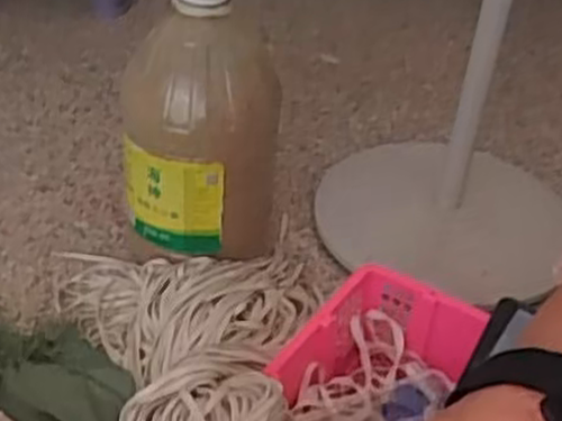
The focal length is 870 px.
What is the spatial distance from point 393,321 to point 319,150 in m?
0.619

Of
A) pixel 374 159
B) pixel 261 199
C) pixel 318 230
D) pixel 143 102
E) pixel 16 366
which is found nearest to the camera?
pixel 16 366

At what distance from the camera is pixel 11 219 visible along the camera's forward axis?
1.288 m

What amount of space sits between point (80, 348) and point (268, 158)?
0.380m

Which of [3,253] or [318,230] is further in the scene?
[318,230]

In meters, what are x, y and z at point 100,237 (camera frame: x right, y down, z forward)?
(-0.278, 0.041, 1.322)

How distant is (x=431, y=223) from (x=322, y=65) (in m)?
0.841

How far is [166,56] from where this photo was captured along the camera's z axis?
1093 millimetres

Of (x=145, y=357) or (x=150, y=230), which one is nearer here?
(x=145, y=357)

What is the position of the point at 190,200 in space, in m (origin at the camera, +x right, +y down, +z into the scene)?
(-0.122, -0.014, 1.168)

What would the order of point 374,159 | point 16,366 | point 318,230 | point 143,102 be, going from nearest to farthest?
point 16,366
point 143,102
point 318,230
point 374,159

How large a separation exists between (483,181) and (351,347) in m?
0.553

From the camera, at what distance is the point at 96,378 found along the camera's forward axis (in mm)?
1044

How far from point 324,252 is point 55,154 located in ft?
1.599

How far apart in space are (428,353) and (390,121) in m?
0.870

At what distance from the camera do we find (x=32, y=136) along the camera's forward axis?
1492 mm

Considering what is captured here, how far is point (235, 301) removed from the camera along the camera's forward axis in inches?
44.74

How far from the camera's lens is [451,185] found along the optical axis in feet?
5.004

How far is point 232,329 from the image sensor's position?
107.6cm

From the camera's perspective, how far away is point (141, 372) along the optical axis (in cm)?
106.8

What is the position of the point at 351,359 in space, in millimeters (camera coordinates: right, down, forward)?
(94, 202, 1181)

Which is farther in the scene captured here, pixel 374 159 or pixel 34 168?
pixel 374 159

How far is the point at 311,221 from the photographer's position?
1.485 metres
